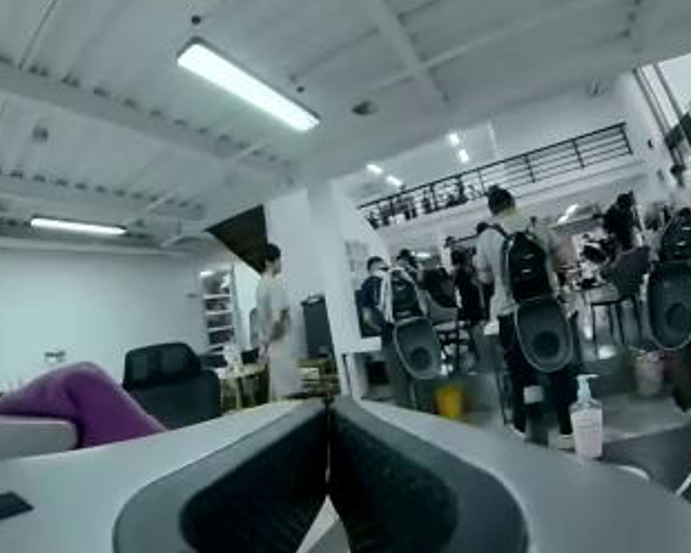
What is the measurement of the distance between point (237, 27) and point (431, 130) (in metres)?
2.063

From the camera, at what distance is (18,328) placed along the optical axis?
324.7cm

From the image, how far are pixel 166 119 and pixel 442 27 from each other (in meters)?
2.269

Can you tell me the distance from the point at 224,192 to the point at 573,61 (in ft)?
13.891

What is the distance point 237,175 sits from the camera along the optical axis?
12.425ft

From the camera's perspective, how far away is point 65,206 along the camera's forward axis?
3082mm

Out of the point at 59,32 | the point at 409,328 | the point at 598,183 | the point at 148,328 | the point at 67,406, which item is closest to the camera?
the point at 67,406

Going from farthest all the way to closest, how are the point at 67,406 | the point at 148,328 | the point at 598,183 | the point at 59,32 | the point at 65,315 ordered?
the point at 598,183
the point at 148,328
the point at 65,315
the point at 59,32
the point at 67,406

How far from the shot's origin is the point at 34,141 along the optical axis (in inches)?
79.76

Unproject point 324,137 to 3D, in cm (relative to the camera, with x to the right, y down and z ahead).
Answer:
(-21.1, -142.6, 326.3)

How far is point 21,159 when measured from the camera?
7.298 ft

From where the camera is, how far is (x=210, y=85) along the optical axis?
2128mm

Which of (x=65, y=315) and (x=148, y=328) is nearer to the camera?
(x=65, y=315)

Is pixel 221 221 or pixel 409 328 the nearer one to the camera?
pixel 409 328

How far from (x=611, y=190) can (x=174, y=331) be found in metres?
8.742

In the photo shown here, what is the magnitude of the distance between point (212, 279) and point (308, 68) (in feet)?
12.378

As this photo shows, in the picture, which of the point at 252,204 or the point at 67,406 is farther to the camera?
the point at 252,204

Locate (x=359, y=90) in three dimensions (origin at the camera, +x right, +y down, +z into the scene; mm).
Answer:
(132, -1530, 2528)

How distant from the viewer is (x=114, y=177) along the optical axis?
3.076 meters

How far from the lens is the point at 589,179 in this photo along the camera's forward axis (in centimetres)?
605.8

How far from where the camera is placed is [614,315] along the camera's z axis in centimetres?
297.0

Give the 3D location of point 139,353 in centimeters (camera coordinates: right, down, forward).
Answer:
(-89.9, 35.7, 133.8)

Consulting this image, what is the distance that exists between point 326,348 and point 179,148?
2580 millimetres
